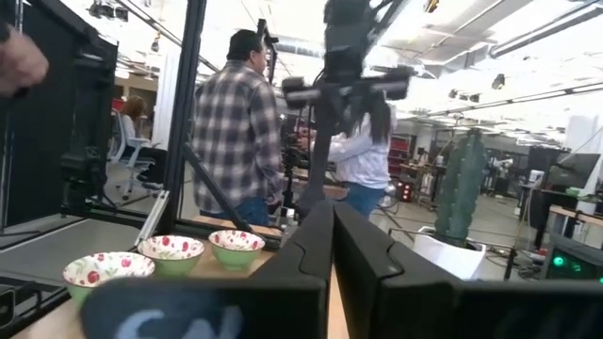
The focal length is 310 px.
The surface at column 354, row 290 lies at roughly 7.4 centimetres from the camera.
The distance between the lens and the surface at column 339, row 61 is 40.6 centimetres.
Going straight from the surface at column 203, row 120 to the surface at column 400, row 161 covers 360.8 centimetres.
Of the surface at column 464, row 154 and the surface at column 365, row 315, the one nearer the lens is the surface at column 365, row 315.
